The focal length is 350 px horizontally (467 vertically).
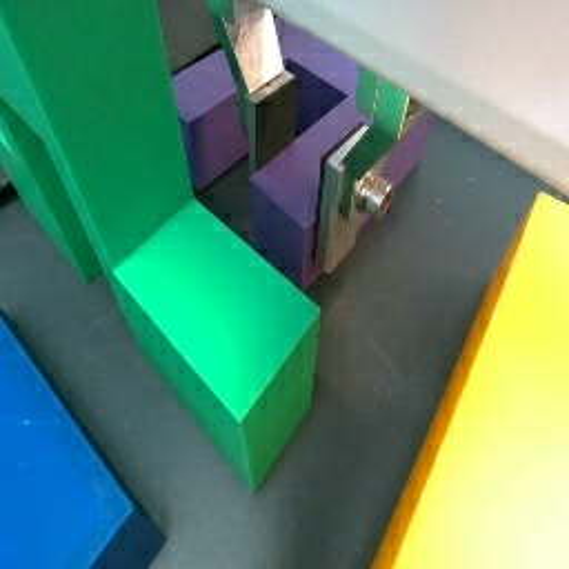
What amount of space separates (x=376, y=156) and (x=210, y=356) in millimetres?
68

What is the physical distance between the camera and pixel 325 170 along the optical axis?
0.121 meters

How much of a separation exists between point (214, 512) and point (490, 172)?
0.607 feet

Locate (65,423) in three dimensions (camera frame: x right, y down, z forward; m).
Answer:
(-0.056, 0.027, 0.091)

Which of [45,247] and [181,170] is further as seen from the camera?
[45,247]

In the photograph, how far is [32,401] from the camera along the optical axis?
94 millimetres

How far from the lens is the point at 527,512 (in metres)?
0.073

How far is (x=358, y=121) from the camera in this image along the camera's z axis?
0.559ft

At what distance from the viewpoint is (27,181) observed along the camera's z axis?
0.130 metres

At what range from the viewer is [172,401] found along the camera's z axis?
0.412 ft

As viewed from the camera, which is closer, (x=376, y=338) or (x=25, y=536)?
(x=25, y=536)

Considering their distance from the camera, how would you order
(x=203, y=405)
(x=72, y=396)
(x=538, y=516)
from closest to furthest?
(x=538, y=516) → (x=203, y=405) → (x=72, y=396)

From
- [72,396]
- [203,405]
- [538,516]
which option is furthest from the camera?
[72,396]

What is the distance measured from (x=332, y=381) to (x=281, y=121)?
8.5 cm

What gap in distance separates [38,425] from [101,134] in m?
0.059

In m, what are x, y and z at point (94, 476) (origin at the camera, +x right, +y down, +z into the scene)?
(-0.045, 0.035, 0.084)

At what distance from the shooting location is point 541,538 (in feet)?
0.234

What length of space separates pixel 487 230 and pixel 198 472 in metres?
0.152

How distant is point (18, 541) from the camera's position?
78mm

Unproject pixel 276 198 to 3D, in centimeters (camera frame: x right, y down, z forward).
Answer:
(0.0, -2.7, 14.3)

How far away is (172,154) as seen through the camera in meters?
0.096

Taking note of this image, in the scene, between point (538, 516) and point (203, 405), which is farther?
point (203, 405)

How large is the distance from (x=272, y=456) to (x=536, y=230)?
102 millimetres
